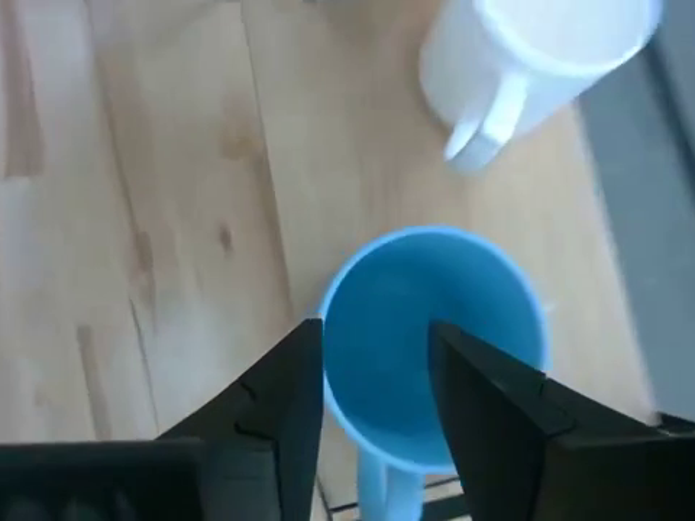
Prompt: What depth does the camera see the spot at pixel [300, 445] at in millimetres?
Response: 72

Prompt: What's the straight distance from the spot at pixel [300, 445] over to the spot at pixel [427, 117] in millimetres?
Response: 244

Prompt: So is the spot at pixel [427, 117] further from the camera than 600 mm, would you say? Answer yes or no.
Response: no

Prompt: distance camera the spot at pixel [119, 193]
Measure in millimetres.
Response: 386

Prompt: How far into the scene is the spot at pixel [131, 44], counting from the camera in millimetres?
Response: 406

